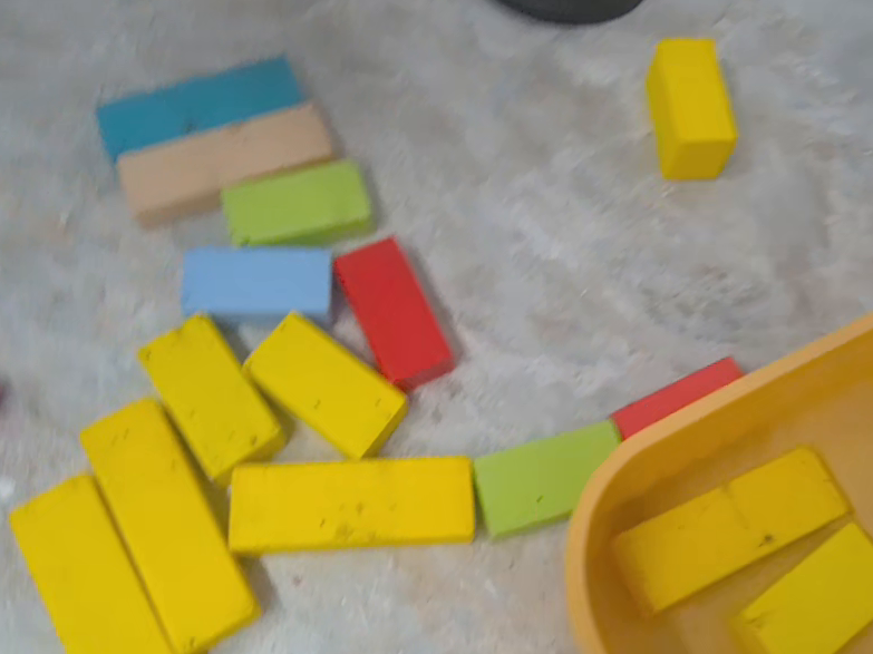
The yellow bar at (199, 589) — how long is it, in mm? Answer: 93 mm.
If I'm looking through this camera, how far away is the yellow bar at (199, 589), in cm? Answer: 27.0 cm.
